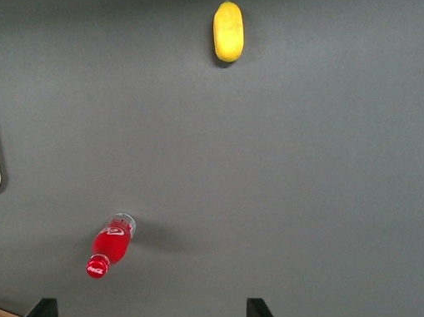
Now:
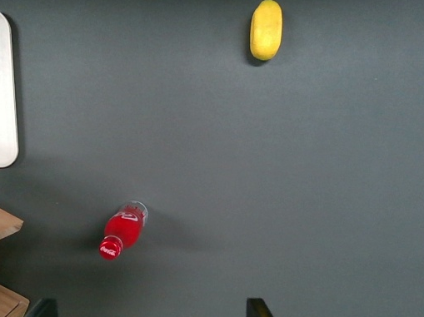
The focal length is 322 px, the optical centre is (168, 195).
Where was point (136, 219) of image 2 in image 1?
[122, 233]
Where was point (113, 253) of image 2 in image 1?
[101, 271]
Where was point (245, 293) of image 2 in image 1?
[240, 290]
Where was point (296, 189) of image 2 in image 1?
[278, 184]
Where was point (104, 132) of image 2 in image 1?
[82, 150]
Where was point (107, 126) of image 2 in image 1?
[84, 144]
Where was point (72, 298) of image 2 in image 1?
[72, 314]
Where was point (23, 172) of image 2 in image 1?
[8, 198]
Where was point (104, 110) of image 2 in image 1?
[79, 128]
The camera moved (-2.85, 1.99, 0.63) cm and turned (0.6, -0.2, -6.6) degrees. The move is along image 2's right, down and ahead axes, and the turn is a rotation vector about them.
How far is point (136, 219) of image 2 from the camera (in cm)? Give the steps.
Same point in image 1: (122, 233)
Lens distortion: small
With the camera's turn undone = (122, 233) rotated by (-0.6, 0.2, 6.6) degrees = (119, 231)
Shift in x = 119 - 136 = -17 px
Pixels from centre = 119 - 168 = -49 px
Depth = (focal length * move right - pixels from centre * move ahead) / shift = (322 * (-2.85) - (-49) * 0.63) / (-17) = (-917.7 - (-30.87)) / (-17) = -886.83 / (-17) = 52.2 cm
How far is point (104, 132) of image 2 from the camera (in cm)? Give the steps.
Same point in image 1: (82, 150)
Lens distortion: small
With the camera's turn undone = (82, 150) rotated by (-0.6, 0.2, 6.6) degrees = (89, 144)
Shift in x = 89 - 104 = -15 px
Pixels from centre = 89 - 168 = -79 px
Depth = (focal length * move right - pixels from centre * move ahead) / shift = (322 * (-2.85) - (-79) * 0.63) / (-15) = (-917.7 - (-49.77)) / (-15) = -867.93 / (-15) = 57.9 cm
